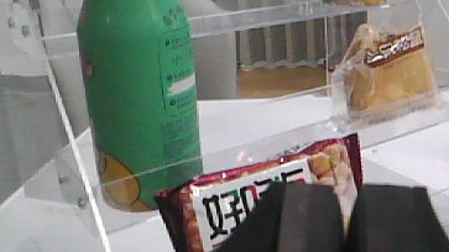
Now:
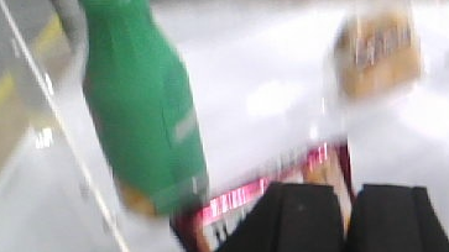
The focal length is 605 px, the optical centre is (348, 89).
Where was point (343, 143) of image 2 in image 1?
[353, 134]
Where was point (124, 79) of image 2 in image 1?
[123, 9]
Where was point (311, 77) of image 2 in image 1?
hidden
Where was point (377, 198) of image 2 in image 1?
on the gripper
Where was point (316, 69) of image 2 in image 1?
hidden
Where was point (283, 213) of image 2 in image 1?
on the gripper
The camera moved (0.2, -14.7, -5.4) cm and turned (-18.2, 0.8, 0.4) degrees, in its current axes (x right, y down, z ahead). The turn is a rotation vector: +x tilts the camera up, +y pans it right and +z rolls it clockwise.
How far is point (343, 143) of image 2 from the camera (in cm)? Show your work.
Match in image 1: (353, 134)
Lens distortion: small
Corrected for the turn = (353, 134) rotated by (18.2, -0.8, -0.4) degrees = (344, -61)
Disparity in y = -61 - 143 = -204 px
Pixels from centre = -61 - 89 = -150 px
Depth = (focal length × move down - pixels from centre × move ahead) / disparity = (605 × (-14.7) - (-150) × (-5.4)) / (-204) = (-8893.5 - 810) / (-204) = -9703.5 / (-204) = 47.6 cm
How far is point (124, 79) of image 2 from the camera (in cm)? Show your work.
Match in image 1: (123, 9)
Lens distortion: small
Corrected for the turn = (123, 9) rotated by (18.2, -0.8, -0.4) degrees = (89, -202)
Disparity in y = -202 - 79 = -281 px
Pixels from centre = -202 - 89 = -291 px
Depth = (focal length × move down - pixels from centre × move ahead) / disparity = (605 × (-14.7) - (-291) × (-5.4)) / (-281) = (-8893.5 - 1571.4) / (-281) = -10464.9 / (-281) = 37.2 cm
